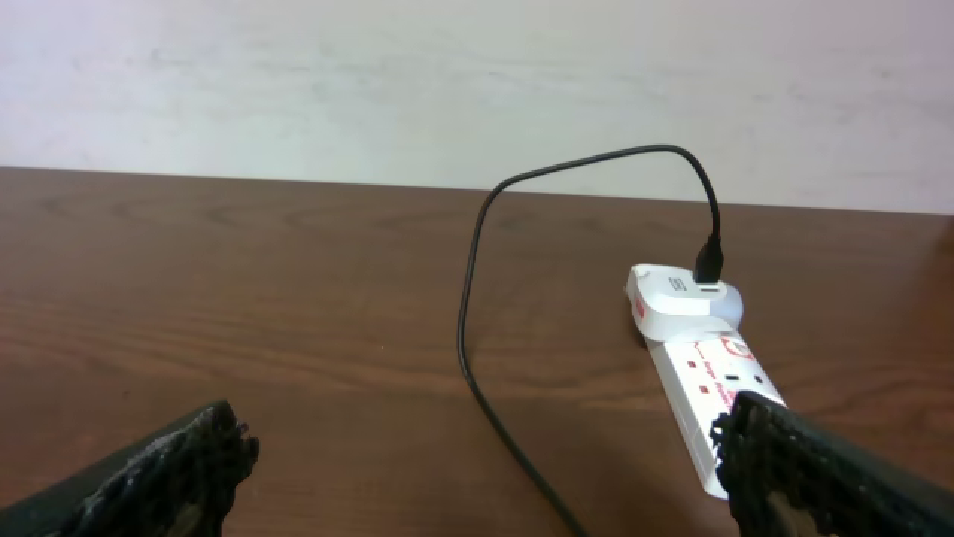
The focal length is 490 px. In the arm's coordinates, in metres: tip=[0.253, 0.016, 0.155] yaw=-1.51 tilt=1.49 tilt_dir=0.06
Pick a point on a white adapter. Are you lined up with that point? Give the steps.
White adapter: pixel (687, 313)
Spot straight below the gripper: below the picture
Offset right in the picture ~ 0.144 m
Offset up in the picture ~ 0.201 m
Picture right, in the arm's axes = (cos(yaw), sin(yaw)) = (cos(-1.51), sin(-1.51)) = (0.061, -0.998)
Picture up, in the arm's axes = (-sin(yaw), cos(yaw)) = (0.998, 0.061)
Move = offset right * picture right + offset up * picture up = 0.144 * (0.061, -0.998) + 0.201 * (0.998, 0.061) = (0.209, -0.131) m
Target = tip + move = (0.253, 0.016) + (0.209, -0.131) = (0.462, -0.115) m
Length of the move = sqrt(0.209**2 + (-0.131)**2) = 0.247 m
Lined up (within 0.02 m)? 0.247 >= 0.02, so no
